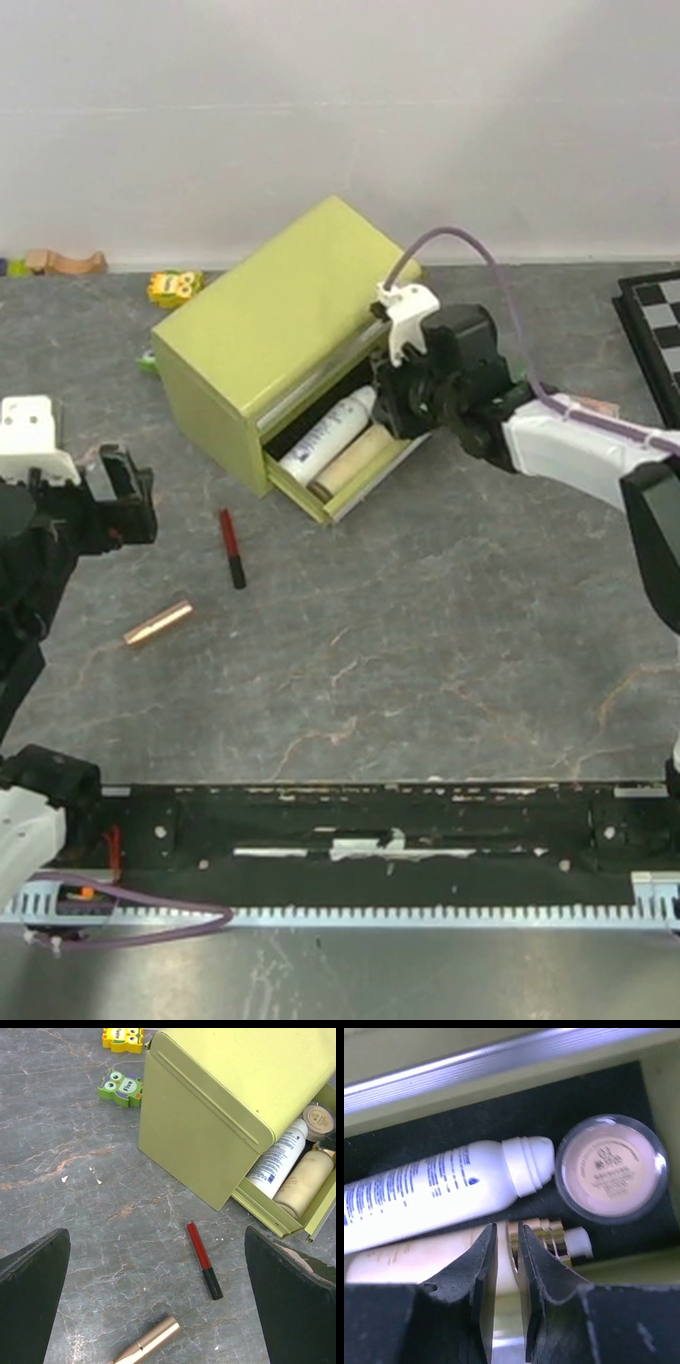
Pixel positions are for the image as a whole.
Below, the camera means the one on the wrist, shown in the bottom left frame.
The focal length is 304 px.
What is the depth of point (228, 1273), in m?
0.386
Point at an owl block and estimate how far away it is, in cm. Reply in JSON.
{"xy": [120, 1088], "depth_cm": 47.3}
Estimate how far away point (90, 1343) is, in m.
0.336
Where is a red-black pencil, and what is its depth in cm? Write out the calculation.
Position in the image: (204, 1259)
Endpoints: (189, 1222), (218, 1299)
Size in the image = √((218 - 189)² + (1299 - 1222)²) = 82 px
Actual size ≈ 10.1 cm
Distance = focal length × actual size / size in the image = 304 × 10.1 / 82 = 37.4 cm
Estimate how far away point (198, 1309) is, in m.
0.363
